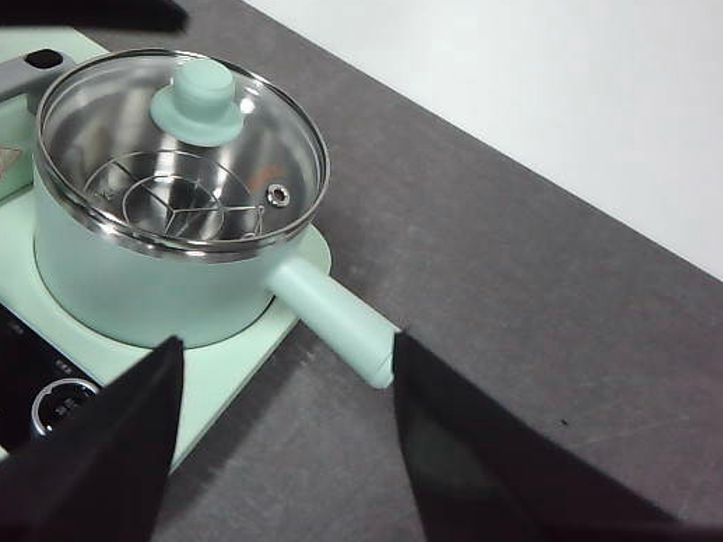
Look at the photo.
Prompt: How wide does the mint-green knob measure? No need to be exact.
Response: 4 centimeters

